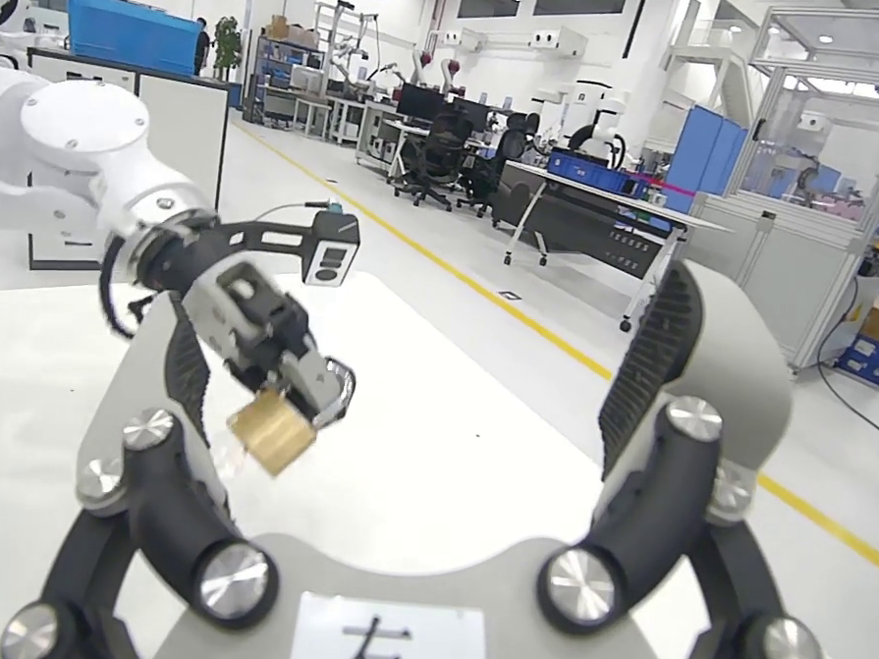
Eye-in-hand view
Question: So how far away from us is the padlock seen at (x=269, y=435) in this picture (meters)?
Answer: 0.273 meters.

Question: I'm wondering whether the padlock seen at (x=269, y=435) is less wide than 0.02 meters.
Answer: No.

